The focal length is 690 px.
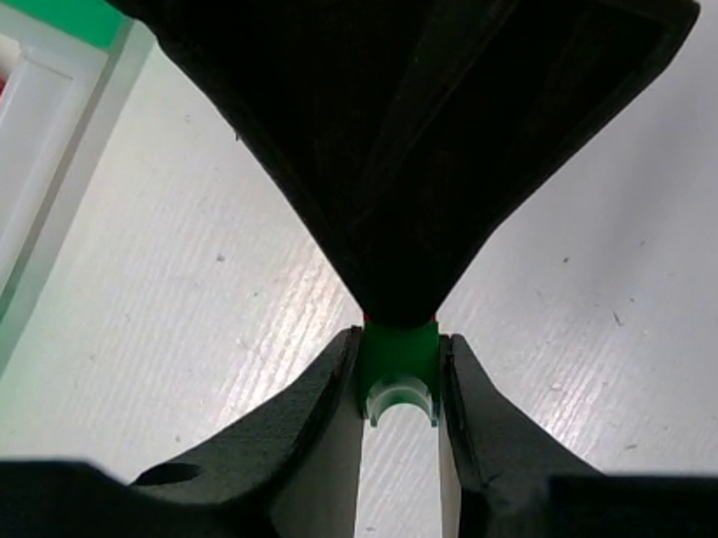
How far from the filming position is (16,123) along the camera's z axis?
11.10 inches

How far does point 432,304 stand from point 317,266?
184mm

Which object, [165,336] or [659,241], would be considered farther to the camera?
[165,336]

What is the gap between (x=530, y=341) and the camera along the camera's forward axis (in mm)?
299

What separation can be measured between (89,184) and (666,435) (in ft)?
0.94

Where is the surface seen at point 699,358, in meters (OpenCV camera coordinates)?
(0.150, 0.040, 0.287)

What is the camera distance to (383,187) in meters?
0.11

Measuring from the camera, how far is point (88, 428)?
13.27 inches

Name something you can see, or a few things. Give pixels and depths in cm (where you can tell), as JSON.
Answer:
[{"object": "white container", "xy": [4, 172], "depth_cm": 28.7}, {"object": "small green lego", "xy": [399, 367]}]

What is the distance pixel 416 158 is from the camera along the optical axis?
10.9cm

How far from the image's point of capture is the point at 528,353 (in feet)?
0.98

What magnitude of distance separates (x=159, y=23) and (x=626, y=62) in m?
0.06

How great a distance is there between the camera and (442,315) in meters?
0.30

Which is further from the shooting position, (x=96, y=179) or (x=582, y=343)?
(x=96, y=179)

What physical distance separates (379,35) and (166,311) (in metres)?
0.26

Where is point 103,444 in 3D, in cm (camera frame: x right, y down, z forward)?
(-12.0, 8.3, 33.7)

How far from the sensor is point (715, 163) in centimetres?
27.8

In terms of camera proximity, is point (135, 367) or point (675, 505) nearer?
point (675, 505)
